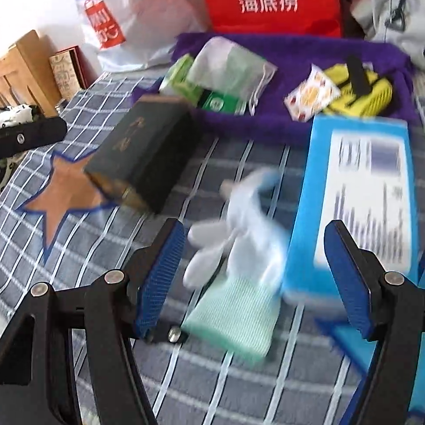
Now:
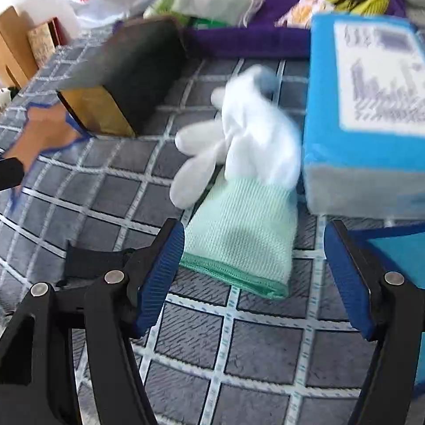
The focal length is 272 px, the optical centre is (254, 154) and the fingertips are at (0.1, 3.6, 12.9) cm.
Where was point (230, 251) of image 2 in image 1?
[227, 329]
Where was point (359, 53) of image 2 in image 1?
[347, 178]
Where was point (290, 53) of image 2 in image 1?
[294, 142]
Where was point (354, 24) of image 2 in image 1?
[350, 135]
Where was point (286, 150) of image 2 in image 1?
[275, 258]
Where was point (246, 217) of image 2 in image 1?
[240, 306]
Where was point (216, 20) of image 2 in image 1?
[229, 94]
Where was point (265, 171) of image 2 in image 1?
[257, 272]
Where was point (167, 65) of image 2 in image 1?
[182, 148]
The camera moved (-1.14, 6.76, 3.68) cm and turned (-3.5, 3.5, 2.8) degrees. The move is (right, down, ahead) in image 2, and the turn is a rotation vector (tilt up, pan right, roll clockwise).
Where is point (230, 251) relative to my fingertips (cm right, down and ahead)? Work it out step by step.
Match in image 1: (227, 329)
Lens distortion: too large to triangulate
Estimated depth ~ 13.9 cm
Right of the camera ~ -1.3 cm
Down from the camera ~ 5.2 cm
Offset = (right, down, depth) - fingertips = (-1.3, 5.2, 13.9) - (0.1, 3.6, 12.9) = (-1.4, 1.6, 1.0) cm
Is that point where the fingertips would close? maybe
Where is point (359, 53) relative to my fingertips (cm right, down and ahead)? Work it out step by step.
Match in image 1: (347, 178)
Lens distortion: too large to triangulate
Estimated depth ~ 15.9 cm
Right of the camera ~ 6.8 cm
Down from the camera ~ -6.5 cm
Offset = (right, down, depth) - fingertips = (6.8, -6.5, 15.9) - (0.1, 3.6, 12.9) = (6.7, -10.1, 3.0) cm
Is that point where the fingertips would close? no
